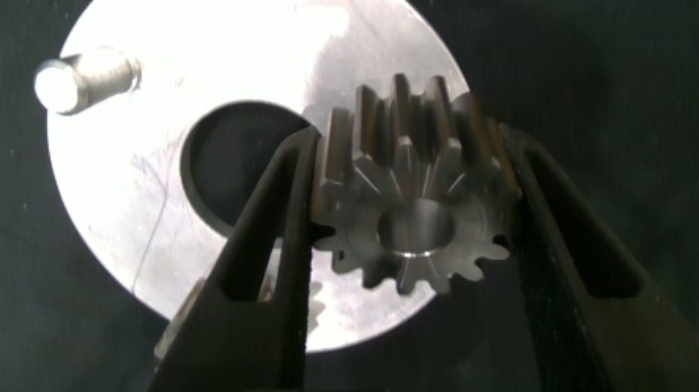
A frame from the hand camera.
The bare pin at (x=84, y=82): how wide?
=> Best guess: 1.4cm.
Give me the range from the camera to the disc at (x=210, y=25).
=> It's 14.4cm away.
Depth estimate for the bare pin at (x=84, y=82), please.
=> 12.6cm from the camera.
